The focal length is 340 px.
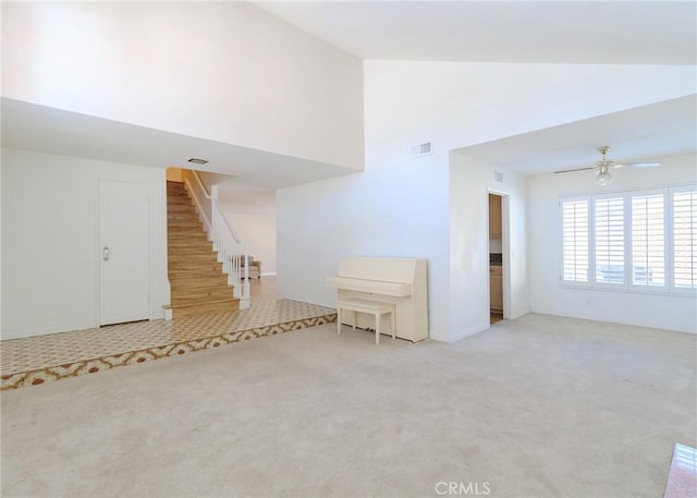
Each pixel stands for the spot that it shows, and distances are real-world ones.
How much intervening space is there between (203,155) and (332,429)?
11.8 ft

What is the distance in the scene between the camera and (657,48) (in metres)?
2.41

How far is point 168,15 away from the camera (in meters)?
3.35

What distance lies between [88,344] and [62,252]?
138 centimetres

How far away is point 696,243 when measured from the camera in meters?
4.68

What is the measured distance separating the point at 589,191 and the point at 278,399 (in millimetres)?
5742

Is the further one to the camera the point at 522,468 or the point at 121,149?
the point at 121,149

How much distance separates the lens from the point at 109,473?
1948 millimetres

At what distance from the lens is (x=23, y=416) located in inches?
101

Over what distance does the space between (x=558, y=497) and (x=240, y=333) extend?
3.73 metres

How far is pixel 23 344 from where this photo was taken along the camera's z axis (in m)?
3.92

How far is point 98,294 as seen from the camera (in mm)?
4719

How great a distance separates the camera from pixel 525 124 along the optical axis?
144 inches

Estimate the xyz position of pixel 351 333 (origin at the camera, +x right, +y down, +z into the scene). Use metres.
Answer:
(0.04, 1.21, 4.90)

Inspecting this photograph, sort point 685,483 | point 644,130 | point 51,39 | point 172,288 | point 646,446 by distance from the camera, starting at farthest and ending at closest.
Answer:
point 172,288
point 644,130
point 51,39
point 646,446
point 685,483

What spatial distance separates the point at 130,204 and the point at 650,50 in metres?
5.95

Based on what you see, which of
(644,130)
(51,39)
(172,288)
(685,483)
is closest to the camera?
(685,483)

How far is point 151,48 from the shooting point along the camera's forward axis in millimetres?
3281

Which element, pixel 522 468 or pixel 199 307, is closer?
pixel 522 468

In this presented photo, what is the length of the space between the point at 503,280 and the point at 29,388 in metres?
6.23

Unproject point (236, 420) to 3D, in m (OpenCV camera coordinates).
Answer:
(-0.82, 1.25, 2.53)

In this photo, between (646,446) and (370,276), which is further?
(370,276)

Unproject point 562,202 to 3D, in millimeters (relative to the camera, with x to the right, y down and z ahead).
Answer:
(3692, -808, 5945)
